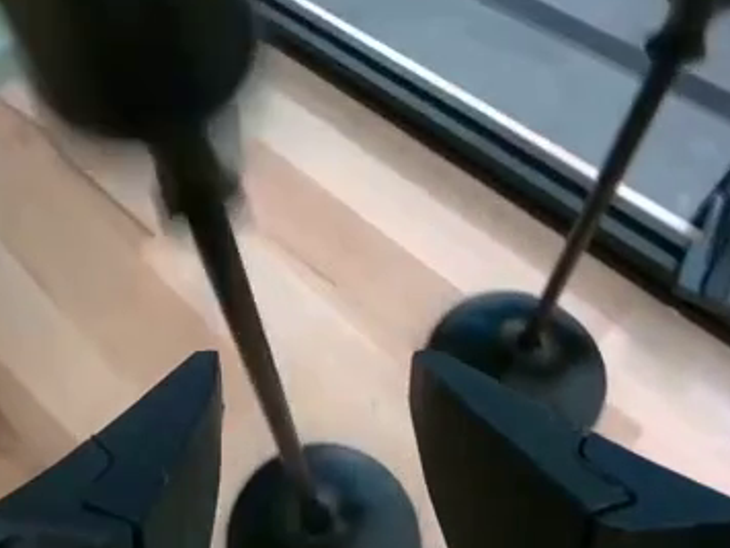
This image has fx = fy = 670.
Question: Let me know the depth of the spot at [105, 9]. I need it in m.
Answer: Close to 0.062 meters.

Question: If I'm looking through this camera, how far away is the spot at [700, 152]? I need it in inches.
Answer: Approximately 53.6 inches.

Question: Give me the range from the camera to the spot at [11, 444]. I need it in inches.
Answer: It's roughly 10.0 inches from the lens.

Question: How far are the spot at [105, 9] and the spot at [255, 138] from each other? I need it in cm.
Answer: I get 28.6 centimeters.

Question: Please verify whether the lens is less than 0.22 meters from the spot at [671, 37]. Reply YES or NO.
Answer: YES

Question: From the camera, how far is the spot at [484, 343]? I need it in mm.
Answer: About 263 millimeters from the camera.

